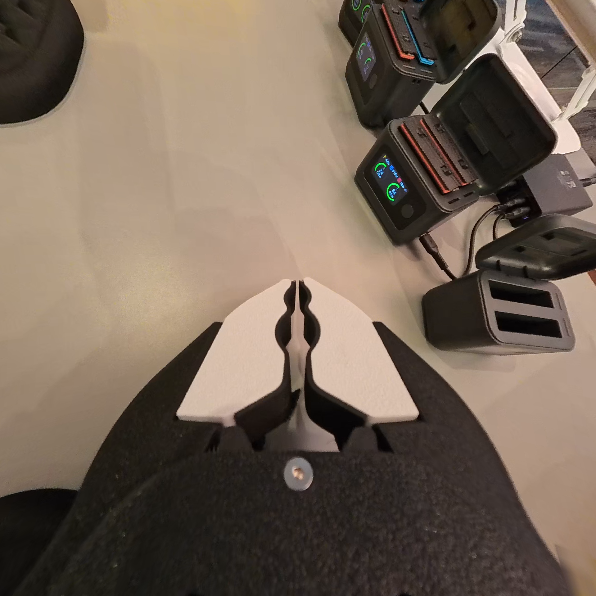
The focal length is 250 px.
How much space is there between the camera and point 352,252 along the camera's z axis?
19.1cm

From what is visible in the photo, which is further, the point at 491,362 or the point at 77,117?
the point at 491,362

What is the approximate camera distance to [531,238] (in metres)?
0.13

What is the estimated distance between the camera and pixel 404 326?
186 mm

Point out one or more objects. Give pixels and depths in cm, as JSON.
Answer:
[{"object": "white table", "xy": [177, 193], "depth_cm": 16.2}, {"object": "charger", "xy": [416, 190], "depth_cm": 16.8}, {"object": "grey power adapter", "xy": [554, 190], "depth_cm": 25.4}]

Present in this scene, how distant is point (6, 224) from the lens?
5.10 inches

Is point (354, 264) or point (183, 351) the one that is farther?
point (354, 264)

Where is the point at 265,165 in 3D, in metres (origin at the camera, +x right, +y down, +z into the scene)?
(-0.025, -0.100, 0.189)

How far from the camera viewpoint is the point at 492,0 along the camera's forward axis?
0.17 m

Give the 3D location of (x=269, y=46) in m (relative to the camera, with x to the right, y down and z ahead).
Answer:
(-0.026, -0.227, 0.226)

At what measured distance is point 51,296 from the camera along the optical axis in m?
0.13

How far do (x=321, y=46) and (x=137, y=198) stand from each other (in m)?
0.24

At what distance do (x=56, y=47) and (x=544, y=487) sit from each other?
0.44m

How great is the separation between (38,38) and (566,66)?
4031 mm

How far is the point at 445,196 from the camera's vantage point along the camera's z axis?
16.4cm

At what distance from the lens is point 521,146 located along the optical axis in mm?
160

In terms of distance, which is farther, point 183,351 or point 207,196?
point 207,196

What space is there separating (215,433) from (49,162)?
18.5cm
